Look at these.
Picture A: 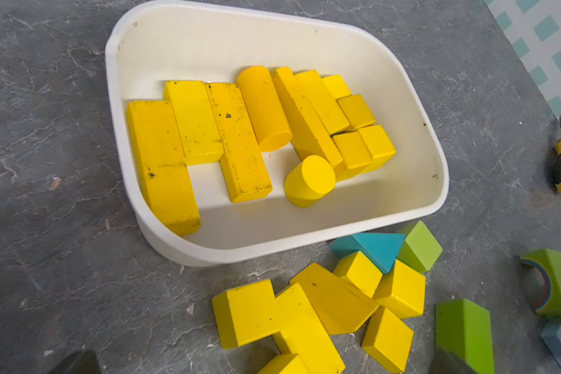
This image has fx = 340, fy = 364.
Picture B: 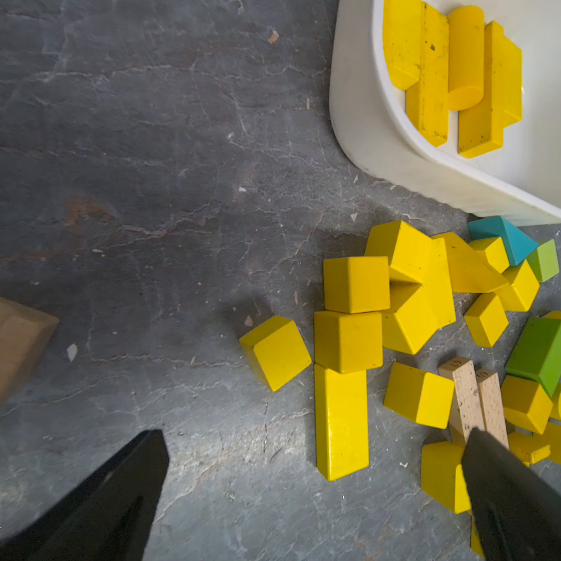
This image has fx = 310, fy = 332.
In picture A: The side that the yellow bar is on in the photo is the left.
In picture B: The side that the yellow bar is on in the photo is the right.
